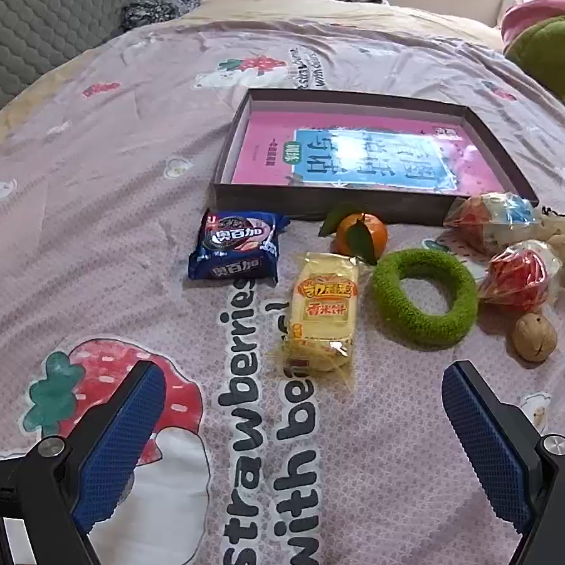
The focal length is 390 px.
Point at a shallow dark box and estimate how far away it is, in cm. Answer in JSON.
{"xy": [366, 201], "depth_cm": 31.6}
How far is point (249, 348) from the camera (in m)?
0.228
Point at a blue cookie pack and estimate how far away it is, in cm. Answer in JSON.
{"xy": [236, 247], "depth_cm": 26.8}
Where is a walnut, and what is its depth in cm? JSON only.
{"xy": [534, 336], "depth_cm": 21.1}
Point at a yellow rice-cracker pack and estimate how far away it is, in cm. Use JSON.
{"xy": [323, 311], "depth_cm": 22.2}
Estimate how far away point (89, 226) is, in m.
0.293
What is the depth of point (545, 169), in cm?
42.0
